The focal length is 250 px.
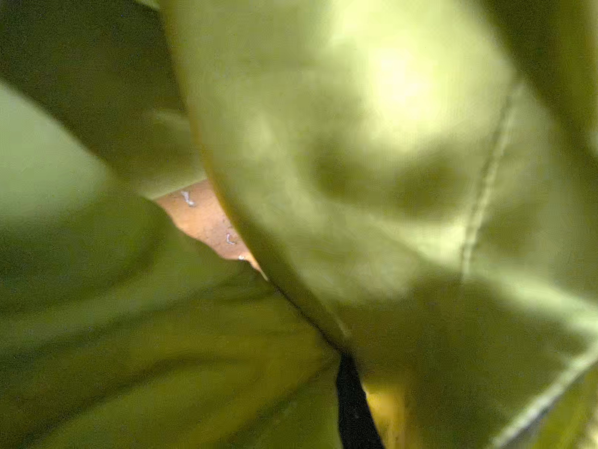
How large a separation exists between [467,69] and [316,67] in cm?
2.9

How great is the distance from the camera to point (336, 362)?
0.304ft

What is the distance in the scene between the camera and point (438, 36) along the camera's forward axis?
4.2 cm

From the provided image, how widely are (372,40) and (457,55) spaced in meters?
0.015

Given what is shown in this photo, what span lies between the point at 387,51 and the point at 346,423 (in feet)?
0.265

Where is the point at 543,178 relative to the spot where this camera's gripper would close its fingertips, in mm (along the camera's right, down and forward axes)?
(33, -61, -51)

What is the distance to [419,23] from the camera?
1.66 inches

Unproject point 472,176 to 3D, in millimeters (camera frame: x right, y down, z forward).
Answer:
(34, -9, 46)

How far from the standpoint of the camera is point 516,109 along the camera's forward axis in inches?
1.60

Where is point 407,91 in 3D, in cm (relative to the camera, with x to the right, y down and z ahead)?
(2.1, -2.4, 4.7)

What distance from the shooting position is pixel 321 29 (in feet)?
0.163

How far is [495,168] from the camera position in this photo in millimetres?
44

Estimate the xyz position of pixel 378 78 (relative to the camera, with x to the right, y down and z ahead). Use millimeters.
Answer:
(16, -27, 48)

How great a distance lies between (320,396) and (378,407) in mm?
36

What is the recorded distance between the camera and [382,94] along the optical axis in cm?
4.9

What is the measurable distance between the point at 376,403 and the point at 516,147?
3.99 inches

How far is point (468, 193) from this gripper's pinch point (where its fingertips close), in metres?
0.077

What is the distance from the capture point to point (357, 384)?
2.98 inches

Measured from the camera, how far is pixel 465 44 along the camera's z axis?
41mm
